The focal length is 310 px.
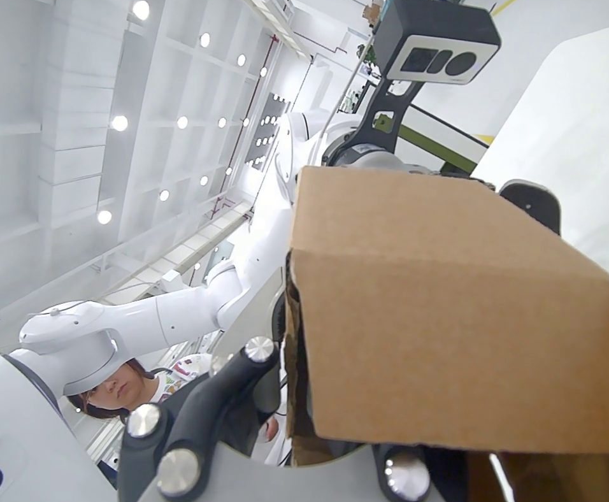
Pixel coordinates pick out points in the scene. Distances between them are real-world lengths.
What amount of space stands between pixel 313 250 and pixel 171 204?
618.2 centimetres

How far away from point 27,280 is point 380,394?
17.647 feet

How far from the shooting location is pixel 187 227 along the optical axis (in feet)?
20.152

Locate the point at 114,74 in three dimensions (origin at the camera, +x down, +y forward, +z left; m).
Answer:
(-2.260, 3.777, 2.427)

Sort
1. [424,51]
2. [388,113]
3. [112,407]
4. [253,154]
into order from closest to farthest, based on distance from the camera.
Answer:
1. [424,51]
2. [388,113]
3. [112,407]
4. [253,154]

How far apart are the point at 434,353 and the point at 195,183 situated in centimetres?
640.0

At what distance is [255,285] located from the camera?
0.461 m

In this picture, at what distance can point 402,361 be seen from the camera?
0.198 ft

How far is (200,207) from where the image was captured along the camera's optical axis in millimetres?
6263

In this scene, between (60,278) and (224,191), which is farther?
(224,191)

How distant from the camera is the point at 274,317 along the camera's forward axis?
98mm

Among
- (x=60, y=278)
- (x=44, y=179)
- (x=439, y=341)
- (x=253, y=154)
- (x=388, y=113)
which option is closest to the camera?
(x=439, y=341)

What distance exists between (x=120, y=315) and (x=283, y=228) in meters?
0.308

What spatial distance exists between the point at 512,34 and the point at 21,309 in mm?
5686

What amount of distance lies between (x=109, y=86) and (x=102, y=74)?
7.13 inches

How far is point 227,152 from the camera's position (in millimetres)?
6213

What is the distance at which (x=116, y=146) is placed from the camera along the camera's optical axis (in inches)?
171.60

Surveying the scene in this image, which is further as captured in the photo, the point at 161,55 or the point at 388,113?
the point at 161,55

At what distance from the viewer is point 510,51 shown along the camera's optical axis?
1554 millimetres

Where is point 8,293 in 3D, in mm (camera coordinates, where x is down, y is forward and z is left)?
(539, 3695, 3836)

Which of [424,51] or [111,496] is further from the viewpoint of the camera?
[111,496]

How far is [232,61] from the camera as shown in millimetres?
5141

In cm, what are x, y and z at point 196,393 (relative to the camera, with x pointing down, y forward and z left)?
(3.5, 7.2, 2.7)
